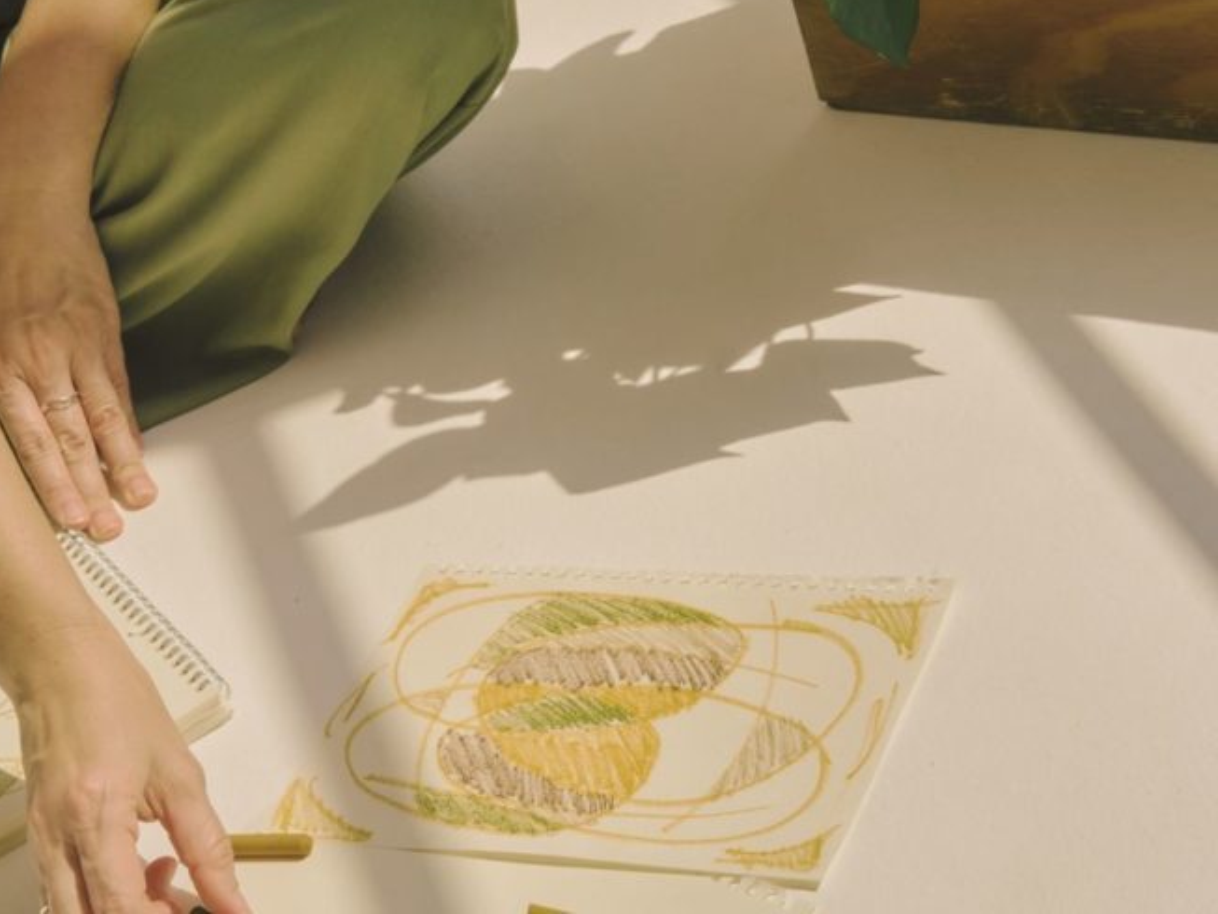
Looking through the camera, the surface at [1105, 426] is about one hundred eighty-two centimetres away.
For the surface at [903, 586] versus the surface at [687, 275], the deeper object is the surface at [687, 275].
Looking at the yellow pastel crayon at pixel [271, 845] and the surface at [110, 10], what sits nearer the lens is the yellow pastel crayon at pixel [271, 845].
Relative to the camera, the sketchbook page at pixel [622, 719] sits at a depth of one hundred seventy-one centimetres.
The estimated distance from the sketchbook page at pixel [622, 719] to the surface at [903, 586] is fifteen centimetres.
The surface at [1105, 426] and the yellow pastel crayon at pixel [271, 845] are forty-seven centimetres apart.
